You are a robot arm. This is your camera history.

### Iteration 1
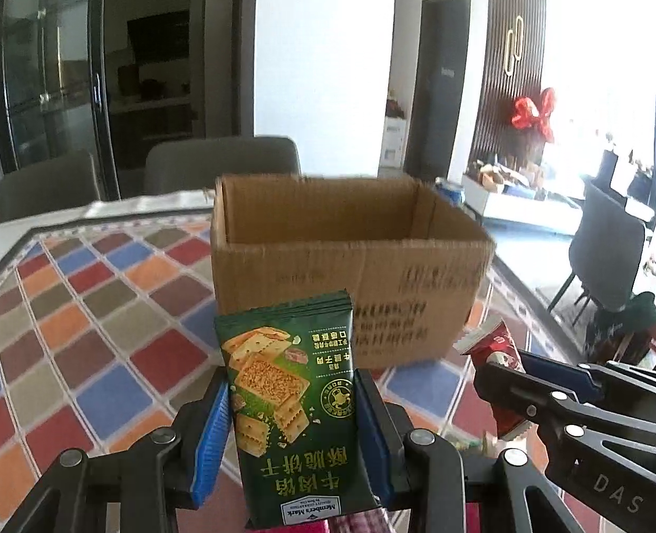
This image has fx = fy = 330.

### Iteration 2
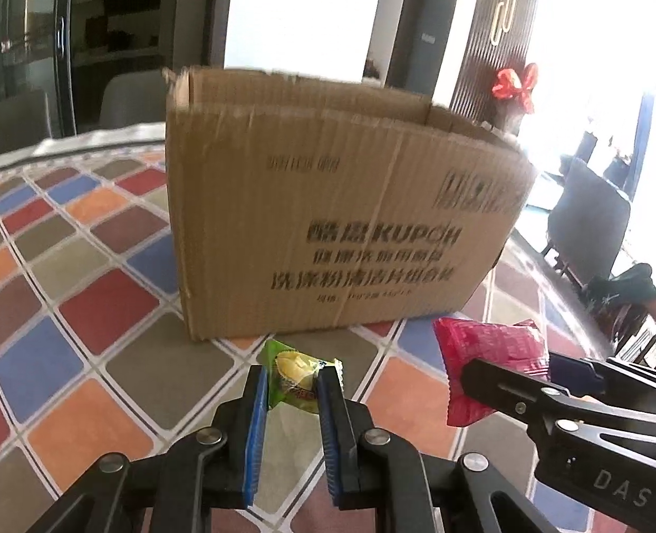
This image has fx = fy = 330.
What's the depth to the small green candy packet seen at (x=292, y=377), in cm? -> I'd say 11.7 cm.
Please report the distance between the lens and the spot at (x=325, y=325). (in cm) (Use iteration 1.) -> Roughly 11.3 cm.
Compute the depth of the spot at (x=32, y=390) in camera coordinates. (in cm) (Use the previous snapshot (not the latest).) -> Around 21.9 cm.
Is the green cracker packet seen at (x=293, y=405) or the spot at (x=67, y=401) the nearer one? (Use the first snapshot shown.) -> The green cracker packet seen at (x=293, y=405) is the nearer one.
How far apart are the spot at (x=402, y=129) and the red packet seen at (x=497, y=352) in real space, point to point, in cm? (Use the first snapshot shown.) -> Roughly 369.6 cm.
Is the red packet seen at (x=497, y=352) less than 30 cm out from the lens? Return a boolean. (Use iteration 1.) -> true
